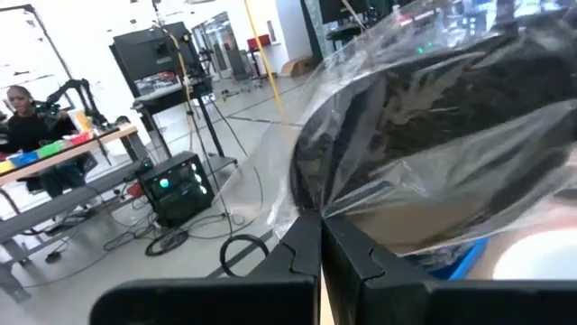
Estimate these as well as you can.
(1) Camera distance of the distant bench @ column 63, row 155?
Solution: 198.5 centimeters.
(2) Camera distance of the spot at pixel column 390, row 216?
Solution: 11.0 centimeters.
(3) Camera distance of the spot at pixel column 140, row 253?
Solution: 213.6 centimeters.
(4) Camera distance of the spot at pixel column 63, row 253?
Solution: 244.4 centimeters.
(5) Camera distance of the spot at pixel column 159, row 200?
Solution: 224.2 centimeters.
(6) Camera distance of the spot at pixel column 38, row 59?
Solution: 254.0 centimeters.
